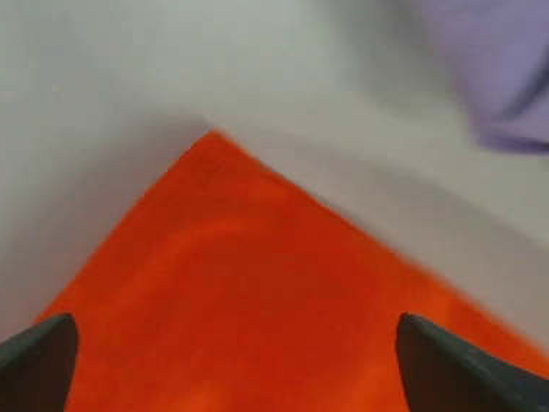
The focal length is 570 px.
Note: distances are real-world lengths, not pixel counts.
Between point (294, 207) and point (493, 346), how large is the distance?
152mm

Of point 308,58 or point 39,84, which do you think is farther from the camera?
point 308,58

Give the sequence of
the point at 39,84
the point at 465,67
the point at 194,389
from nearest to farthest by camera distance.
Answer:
the point at 465,67
the point at 39,84
the point at 194,389

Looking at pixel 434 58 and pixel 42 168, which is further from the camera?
pixel 434 58

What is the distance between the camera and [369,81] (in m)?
0.296

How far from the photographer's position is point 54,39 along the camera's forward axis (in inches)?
9.72

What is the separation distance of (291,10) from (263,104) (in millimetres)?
46

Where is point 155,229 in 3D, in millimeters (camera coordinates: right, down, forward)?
(-57, 11, 268)

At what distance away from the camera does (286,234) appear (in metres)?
0.289

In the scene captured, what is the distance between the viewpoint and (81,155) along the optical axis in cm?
25.4

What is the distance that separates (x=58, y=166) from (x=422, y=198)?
188 mm

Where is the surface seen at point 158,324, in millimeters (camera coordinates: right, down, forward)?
(-57, 58, 270)

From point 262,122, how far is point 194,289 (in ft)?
0.289

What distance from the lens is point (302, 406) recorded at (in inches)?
11.58

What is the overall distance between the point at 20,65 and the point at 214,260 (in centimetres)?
12.3

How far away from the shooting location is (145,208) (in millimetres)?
266

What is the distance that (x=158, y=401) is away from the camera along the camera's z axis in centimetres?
27.0

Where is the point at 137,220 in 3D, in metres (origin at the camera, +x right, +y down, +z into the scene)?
(-0.065, 0.007, 0.265)

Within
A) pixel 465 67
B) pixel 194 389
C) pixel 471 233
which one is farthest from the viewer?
pixel 471 233

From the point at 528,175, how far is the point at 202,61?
0.643 feet

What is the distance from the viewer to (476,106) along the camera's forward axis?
0.215m

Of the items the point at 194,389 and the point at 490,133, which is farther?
the point at 194,389

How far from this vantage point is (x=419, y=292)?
12.39 inches
